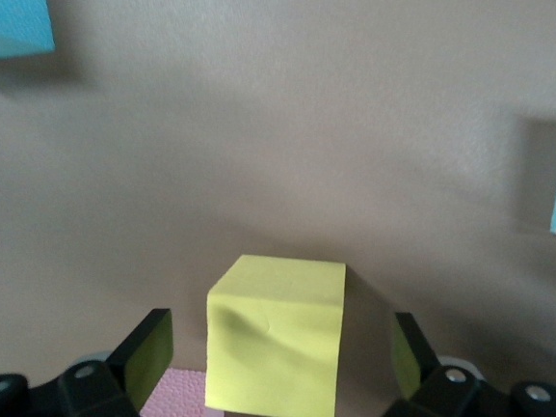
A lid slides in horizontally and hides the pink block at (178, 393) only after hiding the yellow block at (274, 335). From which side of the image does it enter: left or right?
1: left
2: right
2
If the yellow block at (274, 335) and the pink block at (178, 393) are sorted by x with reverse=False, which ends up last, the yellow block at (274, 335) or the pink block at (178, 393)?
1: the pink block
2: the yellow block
2
